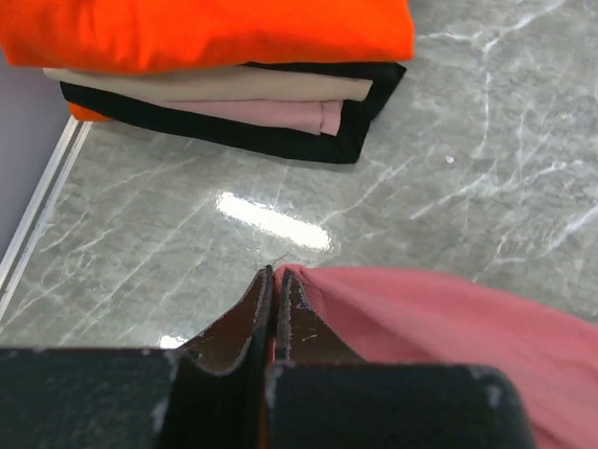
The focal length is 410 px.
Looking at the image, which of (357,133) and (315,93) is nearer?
(315,93)

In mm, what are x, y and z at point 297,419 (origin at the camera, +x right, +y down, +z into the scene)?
(0, 15, 30)

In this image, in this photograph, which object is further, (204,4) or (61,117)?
(61,117)

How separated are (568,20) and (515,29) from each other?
0.05 m

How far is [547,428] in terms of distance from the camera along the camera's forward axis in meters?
0.34

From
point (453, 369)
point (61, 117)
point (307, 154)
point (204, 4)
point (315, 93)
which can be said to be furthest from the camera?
point (61, 117)

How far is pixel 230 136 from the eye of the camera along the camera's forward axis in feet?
1.17

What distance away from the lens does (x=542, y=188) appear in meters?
0.37

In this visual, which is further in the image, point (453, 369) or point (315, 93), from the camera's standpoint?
point (315, 93)

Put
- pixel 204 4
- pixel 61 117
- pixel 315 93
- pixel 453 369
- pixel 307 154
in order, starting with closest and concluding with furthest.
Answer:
pixel 453 369 → pixel 204 4 → pixel 315 93 → pixel 307 154 → pixel 61 117

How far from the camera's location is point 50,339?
14.21 inches

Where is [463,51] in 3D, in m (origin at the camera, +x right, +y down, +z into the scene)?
(0.157, -0.165, 0.392)

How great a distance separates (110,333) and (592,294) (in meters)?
0.43

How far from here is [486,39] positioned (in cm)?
39.3

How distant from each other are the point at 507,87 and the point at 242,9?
28.2 centimetres

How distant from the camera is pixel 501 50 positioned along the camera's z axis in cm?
39.2

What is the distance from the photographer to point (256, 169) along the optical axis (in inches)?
14.90

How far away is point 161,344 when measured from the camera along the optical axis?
0.36 meters

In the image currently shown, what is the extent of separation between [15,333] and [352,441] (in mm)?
429

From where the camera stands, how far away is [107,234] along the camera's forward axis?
1.221 ft

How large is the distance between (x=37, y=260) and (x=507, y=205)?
17.05 inches

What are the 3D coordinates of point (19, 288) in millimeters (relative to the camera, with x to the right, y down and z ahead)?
(-255, 58, 367)

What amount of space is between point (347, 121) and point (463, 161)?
0.12m
